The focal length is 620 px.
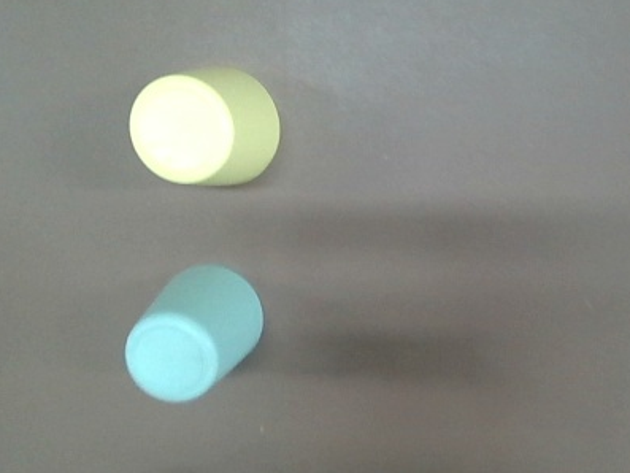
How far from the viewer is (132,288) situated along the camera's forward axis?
1.469 ft

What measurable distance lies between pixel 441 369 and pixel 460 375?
0.015 meters

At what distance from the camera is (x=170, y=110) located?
33.7cm

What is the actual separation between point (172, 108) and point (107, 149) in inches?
4.51

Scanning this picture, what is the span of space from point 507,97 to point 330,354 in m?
0.211

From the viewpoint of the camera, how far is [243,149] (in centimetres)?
35.8

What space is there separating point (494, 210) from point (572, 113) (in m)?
0.078

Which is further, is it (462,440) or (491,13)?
(462,440)

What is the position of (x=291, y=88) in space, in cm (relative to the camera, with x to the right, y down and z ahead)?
(-1.4, -9.4, 40.6)

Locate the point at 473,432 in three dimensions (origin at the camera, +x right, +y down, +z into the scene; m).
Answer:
(0.116, 0.144, 0.432)

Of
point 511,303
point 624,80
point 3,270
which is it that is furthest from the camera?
point 3,270

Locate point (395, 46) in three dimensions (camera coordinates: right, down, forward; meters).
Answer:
(0.051, -0.118, 0.391)

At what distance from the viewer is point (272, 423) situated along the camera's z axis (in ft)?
1.485

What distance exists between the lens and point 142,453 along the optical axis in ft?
1.548

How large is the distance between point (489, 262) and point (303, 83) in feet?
0.556

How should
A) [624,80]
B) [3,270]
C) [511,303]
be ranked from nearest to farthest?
[624,80] → [511,303] → [3,270]

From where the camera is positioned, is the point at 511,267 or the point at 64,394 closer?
the point at 511,267

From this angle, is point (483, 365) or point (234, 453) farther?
point (234, 453)

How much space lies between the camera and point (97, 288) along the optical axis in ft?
1.480

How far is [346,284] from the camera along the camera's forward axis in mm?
425

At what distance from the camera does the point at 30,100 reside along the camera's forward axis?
0.432m

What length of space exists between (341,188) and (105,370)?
222 millimetres

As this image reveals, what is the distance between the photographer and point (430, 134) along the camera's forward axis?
0.398 meters
